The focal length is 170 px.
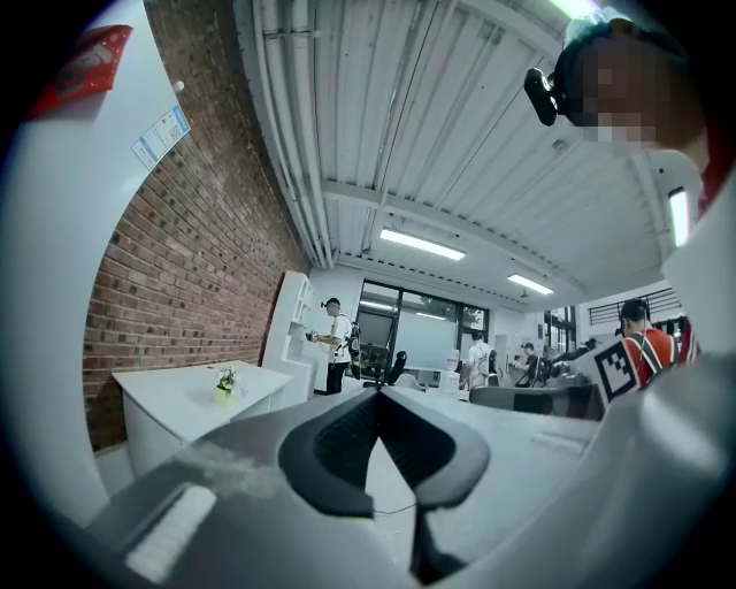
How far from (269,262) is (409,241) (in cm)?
171.7

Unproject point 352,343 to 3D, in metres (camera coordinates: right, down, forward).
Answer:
(-0.259, 0.617, 2.300)

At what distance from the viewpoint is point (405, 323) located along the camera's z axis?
153.55 inches

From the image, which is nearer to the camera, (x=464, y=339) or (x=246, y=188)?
(x=246, y=188)

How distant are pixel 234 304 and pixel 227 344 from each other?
0.363 m

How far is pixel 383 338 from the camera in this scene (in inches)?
149.87

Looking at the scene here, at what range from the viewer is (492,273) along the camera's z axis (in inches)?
124.33

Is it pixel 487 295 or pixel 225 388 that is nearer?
pixel 225 388

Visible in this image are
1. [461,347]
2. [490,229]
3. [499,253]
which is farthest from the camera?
[461,347]

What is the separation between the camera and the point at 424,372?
3.738 meters

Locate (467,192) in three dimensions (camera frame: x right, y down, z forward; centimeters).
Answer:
(108.2, -119.2, 163.8)

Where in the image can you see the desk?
[173, 397]

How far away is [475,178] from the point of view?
143.5 centimetres

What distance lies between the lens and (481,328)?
4072 mm

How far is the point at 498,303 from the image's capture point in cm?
407.4

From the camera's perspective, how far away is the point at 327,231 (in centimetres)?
231.7

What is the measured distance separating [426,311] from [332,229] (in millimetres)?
2751

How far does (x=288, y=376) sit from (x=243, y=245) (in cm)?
122.7
